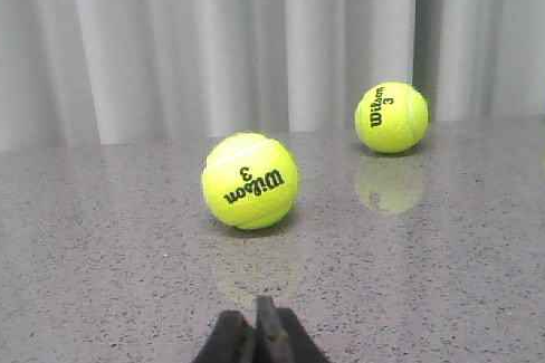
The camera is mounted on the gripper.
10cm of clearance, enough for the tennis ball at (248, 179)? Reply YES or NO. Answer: YES
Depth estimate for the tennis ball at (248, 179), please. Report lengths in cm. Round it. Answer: about 36cm
